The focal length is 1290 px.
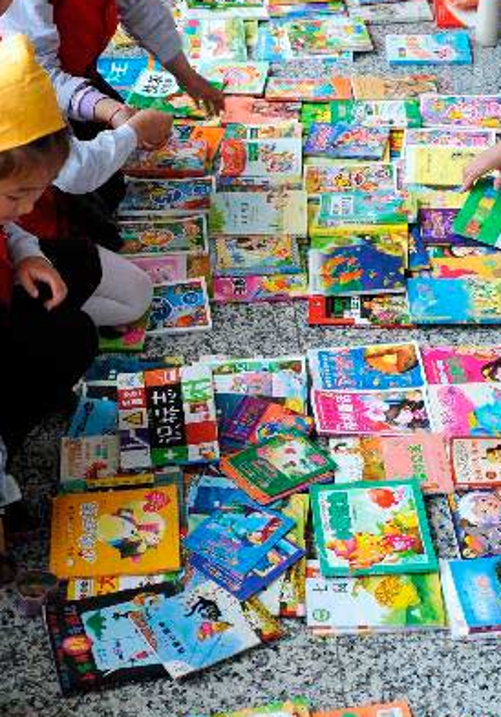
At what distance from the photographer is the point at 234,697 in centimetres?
198

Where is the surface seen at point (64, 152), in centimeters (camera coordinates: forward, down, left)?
(206, -33, 30)

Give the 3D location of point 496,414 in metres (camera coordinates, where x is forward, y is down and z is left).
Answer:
(2.41, 0.11, -0.46)

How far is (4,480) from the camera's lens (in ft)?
7.26

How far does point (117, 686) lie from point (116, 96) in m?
1.57

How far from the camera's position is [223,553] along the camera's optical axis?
2.20 m

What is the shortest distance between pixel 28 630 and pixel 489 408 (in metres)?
0.94

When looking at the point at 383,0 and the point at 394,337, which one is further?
the point at 383,0

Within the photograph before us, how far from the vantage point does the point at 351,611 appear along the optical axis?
208cm

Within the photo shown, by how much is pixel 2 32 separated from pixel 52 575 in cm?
118

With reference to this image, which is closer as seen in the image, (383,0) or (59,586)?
(59,586)

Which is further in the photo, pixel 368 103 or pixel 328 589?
pixel 368 103

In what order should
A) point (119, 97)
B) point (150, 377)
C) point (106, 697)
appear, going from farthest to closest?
point (119, 97) > point (150, 377) > point (106, 697)

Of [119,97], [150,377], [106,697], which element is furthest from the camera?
[119,97]

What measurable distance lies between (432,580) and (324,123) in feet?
4.83

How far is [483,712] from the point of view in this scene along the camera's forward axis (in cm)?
193

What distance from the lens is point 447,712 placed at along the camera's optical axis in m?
1.93

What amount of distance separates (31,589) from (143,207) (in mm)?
1152

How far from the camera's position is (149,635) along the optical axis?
207 centimetres

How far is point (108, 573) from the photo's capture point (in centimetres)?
218

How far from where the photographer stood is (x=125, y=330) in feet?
8.82

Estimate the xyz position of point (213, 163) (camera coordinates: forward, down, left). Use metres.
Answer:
(3.15, -0.47, 0.09)

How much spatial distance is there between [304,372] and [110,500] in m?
0.49
